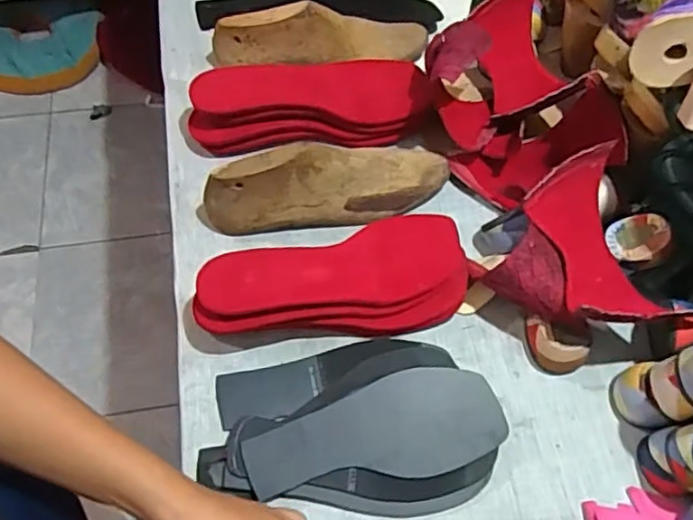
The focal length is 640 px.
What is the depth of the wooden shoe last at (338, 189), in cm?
61.2
